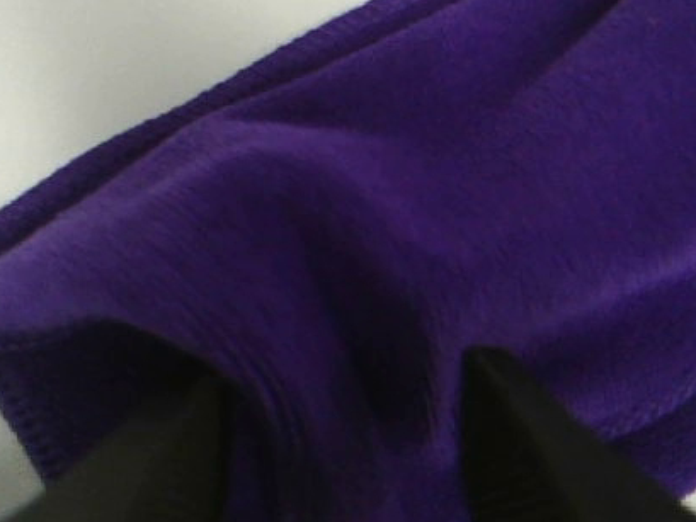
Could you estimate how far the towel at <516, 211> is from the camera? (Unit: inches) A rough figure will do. 6
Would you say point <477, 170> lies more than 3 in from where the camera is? yes
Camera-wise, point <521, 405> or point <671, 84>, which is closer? point <521, 405>
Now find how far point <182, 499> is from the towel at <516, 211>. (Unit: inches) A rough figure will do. 3
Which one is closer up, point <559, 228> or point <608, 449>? point <608, 449>
